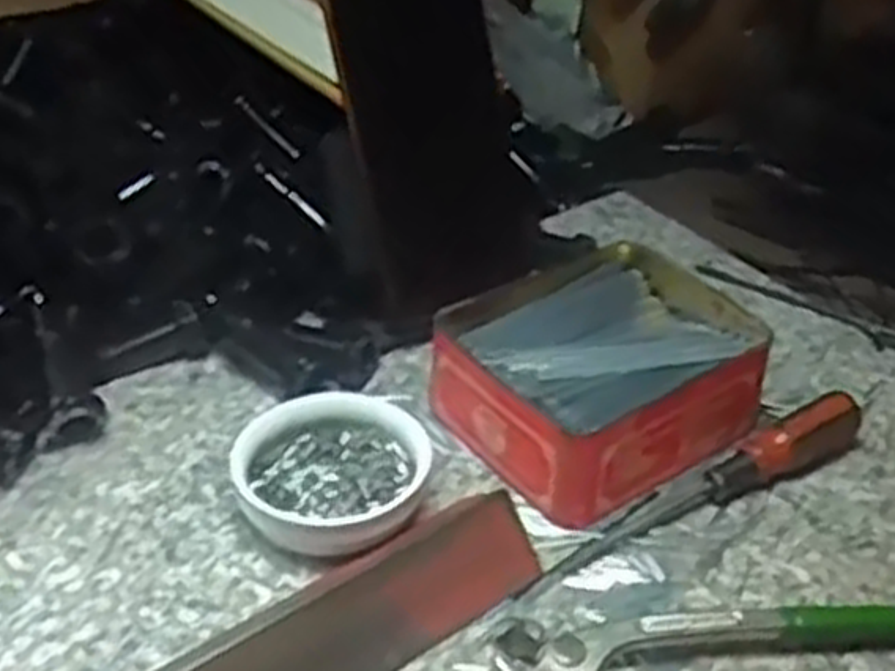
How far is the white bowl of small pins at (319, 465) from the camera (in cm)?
46.7
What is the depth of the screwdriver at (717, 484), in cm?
49.2
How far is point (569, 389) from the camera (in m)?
0.508
